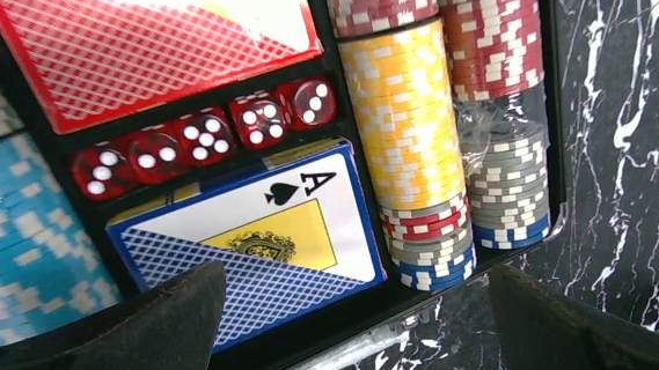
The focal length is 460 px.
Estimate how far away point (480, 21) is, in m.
0.168
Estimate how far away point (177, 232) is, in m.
0.161
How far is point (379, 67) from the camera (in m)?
0.159
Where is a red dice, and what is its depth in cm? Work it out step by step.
Location: (104, 175)
Edge pixels: (90, 146), (116, 197)
Span in the image = sqrt((116 - 90)**2 + (197 - 146)**2) = 57 px
Real span ~ 1.8 cm
Depth = focal length * real span / span in the image = 460 * 1.8 / 57 = 14.5 cm
